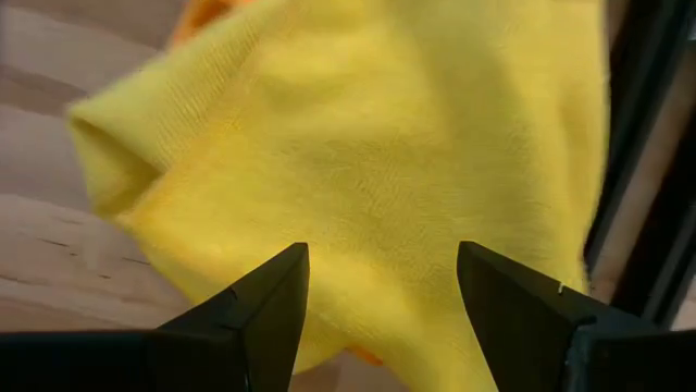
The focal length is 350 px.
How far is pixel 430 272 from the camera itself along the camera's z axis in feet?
0.56

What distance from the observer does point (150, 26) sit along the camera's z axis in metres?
0.16

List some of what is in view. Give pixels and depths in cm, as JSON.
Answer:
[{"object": "yellow cloth", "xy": [370, 142], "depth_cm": 15.7}]

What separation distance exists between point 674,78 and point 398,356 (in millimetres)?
197

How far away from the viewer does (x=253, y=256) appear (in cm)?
16.6

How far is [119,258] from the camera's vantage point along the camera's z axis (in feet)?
0.61

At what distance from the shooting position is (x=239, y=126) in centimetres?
15.6

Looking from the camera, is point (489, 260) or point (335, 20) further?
point (335, 20)

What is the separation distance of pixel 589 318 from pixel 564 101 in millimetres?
132

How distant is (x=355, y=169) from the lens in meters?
0.16

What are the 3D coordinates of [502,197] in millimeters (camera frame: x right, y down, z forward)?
(69, 0, 164)

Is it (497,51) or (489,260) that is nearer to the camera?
(489,260)

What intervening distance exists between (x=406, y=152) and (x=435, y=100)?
0.088 feet

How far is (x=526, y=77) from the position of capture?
0.499ft

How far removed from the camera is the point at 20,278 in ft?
0.60

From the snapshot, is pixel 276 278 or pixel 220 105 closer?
pixel 276 278

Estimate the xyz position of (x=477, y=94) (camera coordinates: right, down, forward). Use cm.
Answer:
(5.4, -4.5, 15.5)

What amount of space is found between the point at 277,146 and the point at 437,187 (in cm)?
7.6
